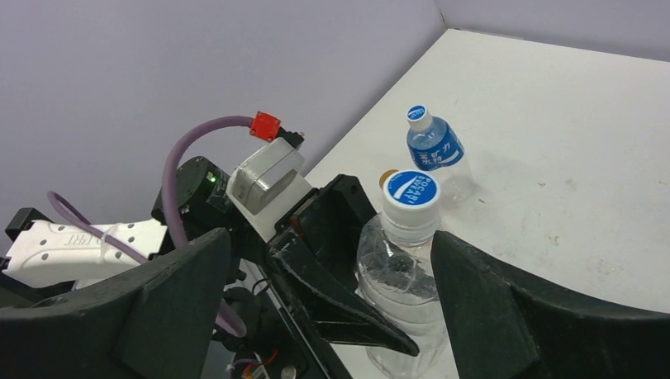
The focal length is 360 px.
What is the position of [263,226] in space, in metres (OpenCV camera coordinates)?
(-0.051, 0.026, 0.256)

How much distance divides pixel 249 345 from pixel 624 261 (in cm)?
56.5

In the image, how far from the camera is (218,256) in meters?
0.14

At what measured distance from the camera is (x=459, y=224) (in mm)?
593

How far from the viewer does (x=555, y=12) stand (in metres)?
0.64

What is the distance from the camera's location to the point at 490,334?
0.09 m

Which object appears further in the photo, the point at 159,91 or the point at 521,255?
the point at 159,91

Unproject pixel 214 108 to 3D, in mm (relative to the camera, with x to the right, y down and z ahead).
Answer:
(-238, -160, 710)

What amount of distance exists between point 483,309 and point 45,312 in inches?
3.88

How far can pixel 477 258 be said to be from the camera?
0.11m

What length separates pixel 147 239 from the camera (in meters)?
0.38

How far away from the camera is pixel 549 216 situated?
524mm

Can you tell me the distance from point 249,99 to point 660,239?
0.70m

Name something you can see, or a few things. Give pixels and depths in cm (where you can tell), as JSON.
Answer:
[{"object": "blue-and-white cap", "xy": [416, 113], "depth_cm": 48.3}, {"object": "orange-gold cap", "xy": [387, 174]}]

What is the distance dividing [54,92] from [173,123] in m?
0.18

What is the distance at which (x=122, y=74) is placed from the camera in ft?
1.98

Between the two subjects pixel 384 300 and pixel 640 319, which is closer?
pixel 640 319

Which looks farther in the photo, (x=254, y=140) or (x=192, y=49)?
(x=254, y=140)
